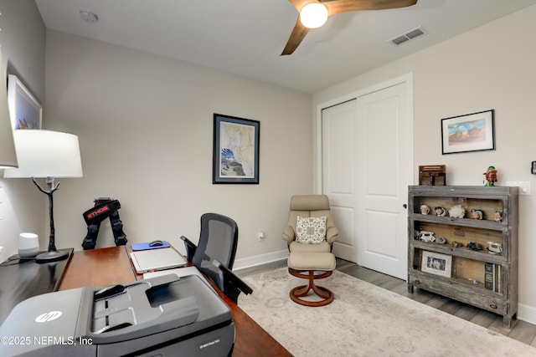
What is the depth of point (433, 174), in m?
2.760
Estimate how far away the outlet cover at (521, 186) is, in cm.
224.0
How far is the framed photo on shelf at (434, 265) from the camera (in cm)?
262.9
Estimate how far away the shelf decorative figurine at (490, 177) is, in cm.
233.4
